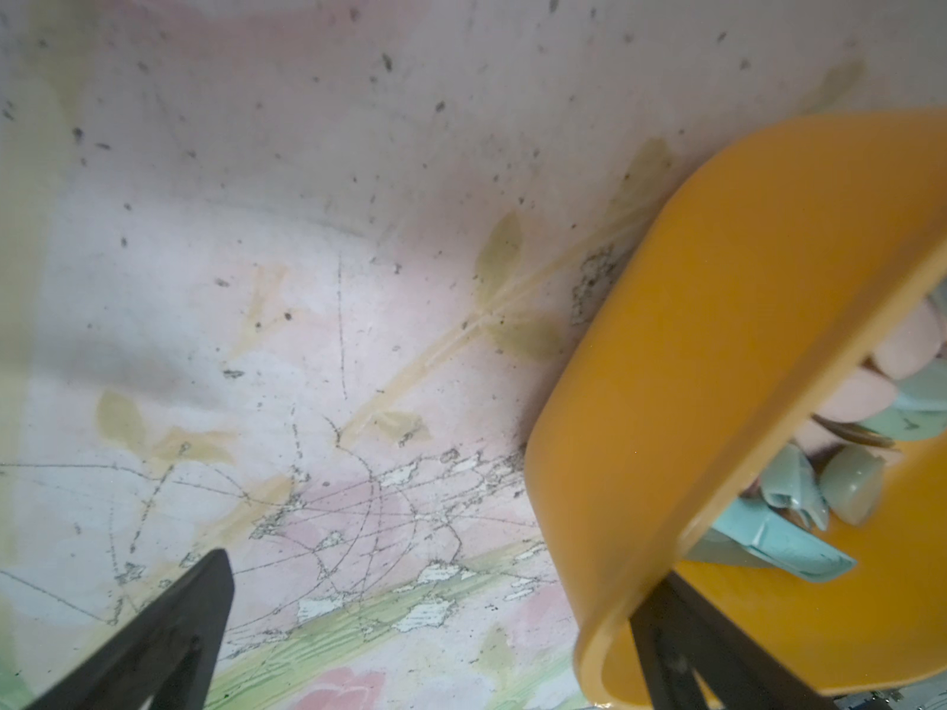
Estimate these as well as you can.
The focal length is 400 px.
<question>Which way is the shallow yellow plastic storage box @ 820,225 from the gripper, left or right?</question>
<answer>right</answer>
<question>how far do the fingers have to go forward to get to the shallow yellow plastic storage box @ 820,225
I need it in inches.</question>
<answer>0.3 in</answer>
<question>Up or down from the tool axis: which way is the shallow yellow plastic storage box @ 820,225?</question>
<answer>up</answer>
